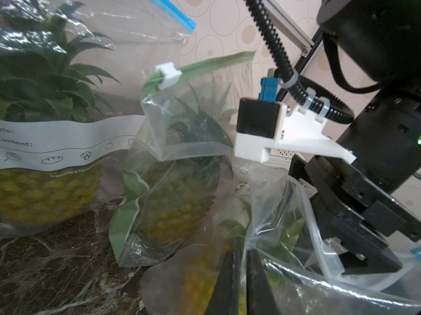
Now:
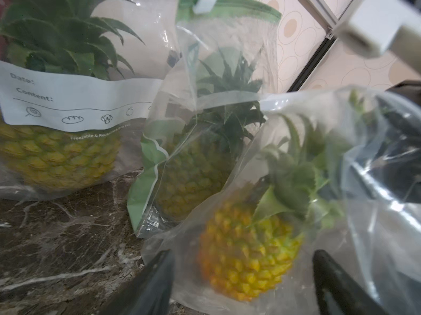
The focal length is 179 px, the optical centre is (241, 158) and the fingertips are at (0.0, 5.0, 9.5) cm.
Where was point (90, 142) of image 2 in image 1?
[70, 177]
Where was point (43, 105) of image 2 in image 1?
[22, 150]
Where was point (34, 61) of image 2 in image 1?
[14, 109]
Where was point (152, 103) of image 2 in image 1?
[132, 136]
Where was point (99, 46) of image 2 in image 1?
[77, 92]
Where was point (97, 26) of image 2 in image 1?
[74, 78]
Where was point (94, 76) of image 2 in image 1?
[73, 119]
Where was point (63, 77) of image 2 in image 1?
[42, 124]
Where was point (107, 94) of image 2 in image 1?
[86, 134]
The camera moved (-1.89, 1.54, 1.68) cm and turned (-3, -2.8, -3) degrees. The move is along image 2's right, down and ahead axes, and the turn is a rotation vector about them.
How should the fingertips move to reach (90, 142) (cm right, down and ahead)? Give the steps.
Same point in image 1: (70, 177)
Lens distortion: small, but non-square pixels can throw off triangulation
Depth ~ 19.1 cm
Right of the camera = (x - centre x) * depth / focal length = (90 - 241) * 19.1 / 179 = -16.1 cm
Down from the camera = (y - centre y) * depth / focal length = (142 - 158) * 19.1 / 179 = -1.7 cm
From the fingertips = (right, down, depth) - fingertips = (-16.1, -1.7, 19.1) - (0.0, 5.0, 9.5) = (-16.1, -6.7, 9.6) cm
Between the fingers? no
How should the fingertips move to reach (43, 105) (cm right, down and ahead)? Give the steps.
Same point in image 1: (22, 150)
Lens distortion: small, but non-square pixels can throw off triangulation
Depth ~ 14.7 cm
Right of the camera ~ -16.3 cm
Down from the camera ~ -4.1 cm
From the fingertips = (right, down, depth) - fingertips = (-16.3, -4.1, 14.7) - (0.0, 5.0, 9.5) = (-16.3, -9.1, 5.2) cm
Between the fingers? no
